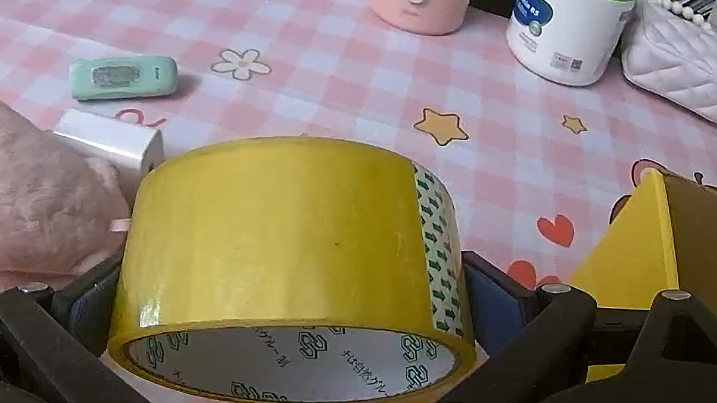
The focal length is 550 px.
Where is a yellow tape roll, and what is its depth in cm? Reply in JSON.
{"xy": [289, 271], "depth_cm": 9.1}
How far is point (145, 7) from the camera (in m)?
0.423
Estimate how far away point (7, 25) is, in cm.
39.1
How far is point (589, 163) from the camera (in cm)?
33.3
